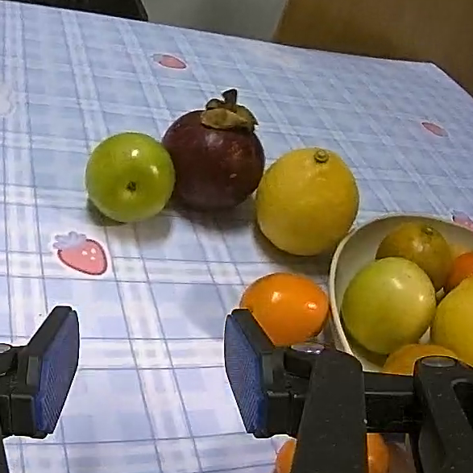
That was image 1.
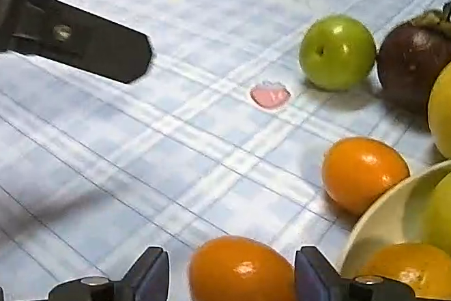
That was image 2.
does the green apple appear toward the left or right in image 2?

right

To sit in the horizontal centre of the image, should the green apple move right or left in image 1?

right

